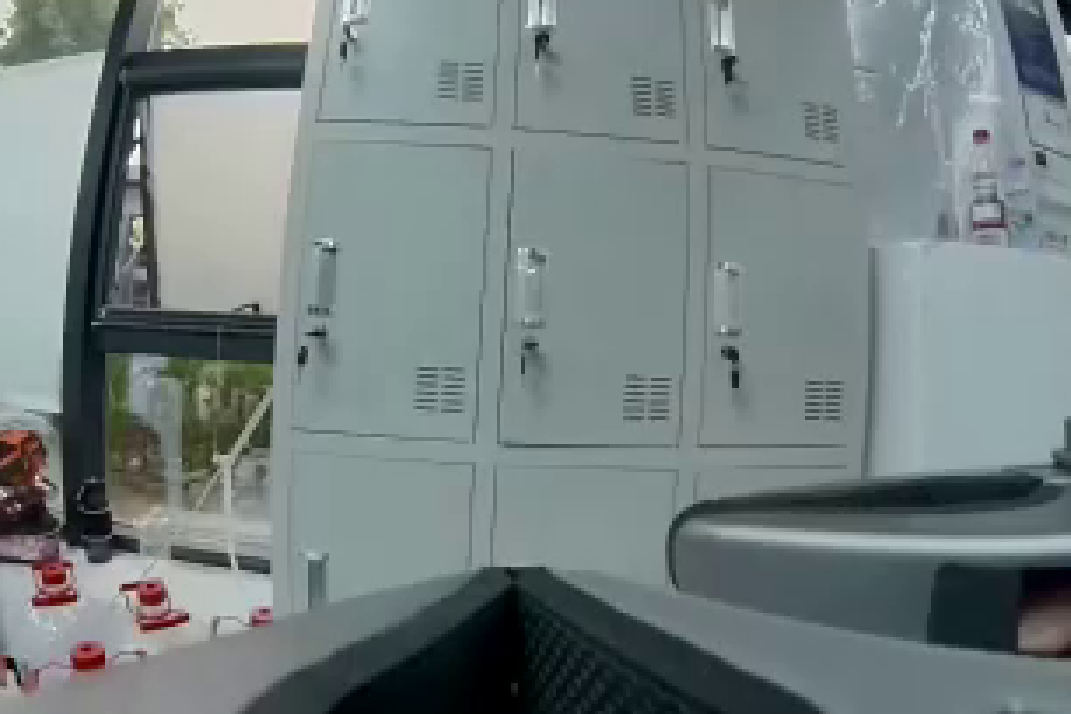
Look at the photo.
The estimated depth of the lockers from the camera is 73 centimetres.
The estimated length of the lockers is 43 centimetres.
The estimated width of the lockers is 26 centimetres.
